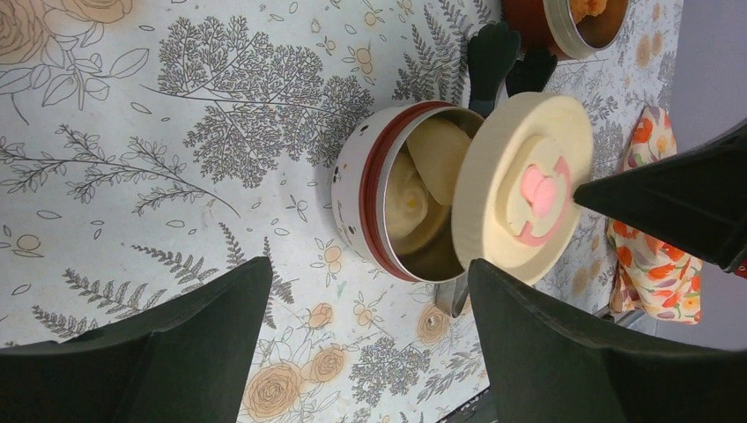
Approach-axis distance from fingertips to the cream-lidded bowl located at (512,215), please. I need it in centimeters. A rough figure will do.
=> 5 centimeters in the pointing direction.
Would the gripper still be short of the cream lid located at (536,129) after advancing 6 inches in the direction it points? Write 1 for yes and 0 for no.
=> 0
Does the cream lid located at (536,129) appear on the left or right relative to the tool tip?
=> I'd say right.
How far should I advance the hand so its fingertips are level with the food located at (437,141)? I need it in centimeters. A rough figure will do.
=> Roughly 10 centimeters.
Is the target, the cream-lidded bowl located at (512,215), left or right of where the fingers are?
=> Looks like right.
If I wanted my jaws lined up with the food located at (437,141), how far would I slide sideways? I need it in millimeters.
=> Best guess: 40 millimeters right.
